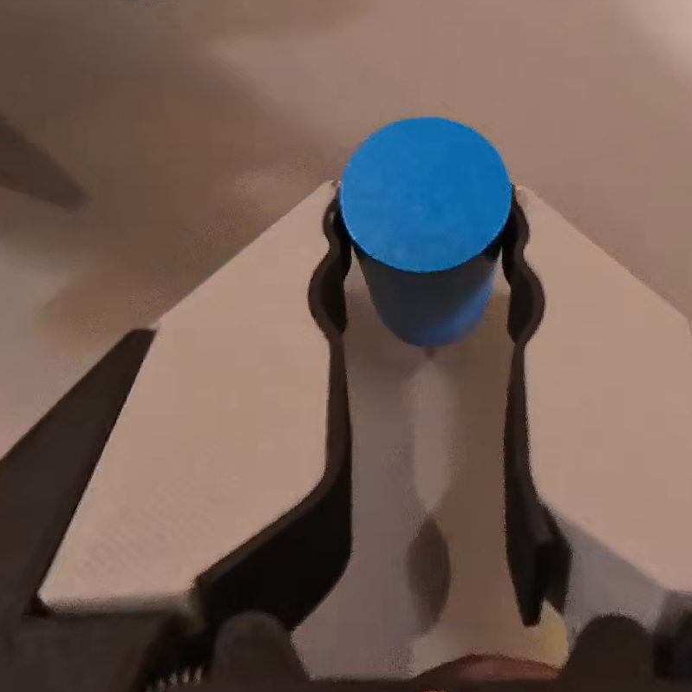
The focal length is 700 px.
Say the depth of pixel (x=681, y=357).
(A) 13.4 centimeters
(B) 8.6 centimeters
(B)
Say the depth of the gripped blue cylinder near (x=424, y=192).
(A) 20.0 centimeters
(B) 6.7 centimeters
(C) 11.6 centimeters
(C)
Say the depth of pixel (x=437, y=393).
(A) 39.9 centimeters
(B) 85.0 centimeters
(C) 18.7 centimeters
(C)
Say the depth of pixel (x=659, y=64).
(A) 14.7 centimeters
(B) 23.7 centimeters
(B)
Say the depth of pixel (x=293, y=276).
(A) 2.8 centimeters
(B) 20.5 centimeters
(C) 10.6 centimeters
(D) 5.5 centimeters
(C)
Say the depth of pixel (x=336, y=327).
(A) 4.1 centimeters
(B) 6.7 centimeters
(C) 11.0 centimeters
(C)
